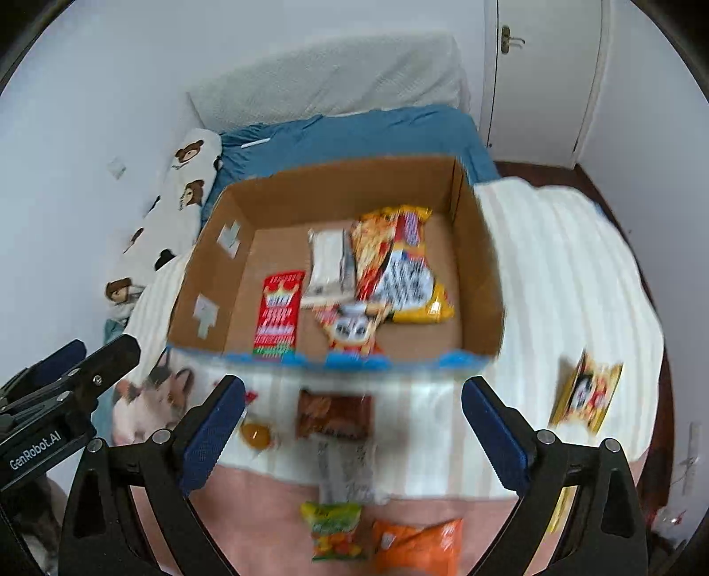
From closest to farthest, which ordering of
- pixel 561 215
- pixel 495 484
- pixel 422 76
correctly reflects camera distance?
pixel 495 484
pixel 561 215
pixel 422 76

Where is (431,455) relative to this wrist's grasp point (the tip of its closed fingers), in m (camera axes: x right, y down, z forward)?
(0.092, 0.147, 0.157)

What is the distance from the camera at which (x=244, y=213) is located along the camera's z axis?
0.452m

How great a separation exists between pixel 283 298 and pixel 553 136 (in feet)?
7.911

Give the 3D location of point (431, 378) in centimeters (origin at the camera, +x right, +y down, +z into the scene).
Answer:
(9.5, 9.2, 32.1)

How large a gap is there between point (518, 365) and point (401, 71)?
175.3cm

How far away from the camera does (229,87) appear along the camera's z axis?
1.175 metres

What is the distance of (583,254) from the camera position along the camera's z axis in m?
0.331

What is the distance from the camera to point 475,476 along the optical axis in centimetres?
26.0

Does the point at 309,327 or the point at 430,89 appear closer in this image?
the point at 309,327

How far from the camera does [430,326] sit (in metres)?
0.344

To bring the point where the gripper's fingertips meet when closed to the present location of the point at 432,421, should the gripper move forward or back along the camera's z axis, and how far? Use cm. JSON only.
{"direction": "forward", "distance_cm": 17.3}

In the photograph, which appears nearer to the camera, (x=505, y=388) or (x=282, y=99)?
(x=505, y=388)

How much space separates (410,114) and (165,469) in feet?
6.026

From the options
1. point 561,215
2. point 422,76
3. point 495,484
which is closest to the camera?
point 495,484

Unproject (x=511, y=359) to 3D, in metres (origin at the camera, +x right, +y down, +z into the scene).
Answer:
(0.200, 0.071, 0.305)

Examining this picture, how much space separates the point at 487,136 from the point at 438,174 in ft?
6.360

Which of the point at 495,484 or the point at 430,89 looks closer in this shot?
the point at 495,484

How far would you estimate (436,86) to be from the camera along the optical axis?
1.297 metres

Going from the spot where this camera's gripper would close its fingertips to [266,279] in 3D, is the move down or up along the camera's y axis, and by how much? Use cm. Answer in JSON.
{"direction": "up", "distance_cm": 7.4}

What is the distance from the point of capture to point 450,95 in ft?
4.421

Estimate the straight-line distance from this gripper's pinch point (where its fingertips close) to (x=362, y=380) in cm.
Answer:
22.3

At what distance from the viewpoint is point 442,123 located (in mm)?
1320

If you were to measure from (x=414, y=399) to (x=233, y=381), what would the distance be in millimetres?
267

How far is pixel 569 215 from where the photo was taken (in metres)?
0.367

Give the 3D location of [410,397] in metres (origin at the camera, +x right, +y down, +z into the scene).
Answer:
(0.070, 0.117, 0.321)

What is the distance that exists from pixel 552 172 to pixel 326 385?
2.425 meters
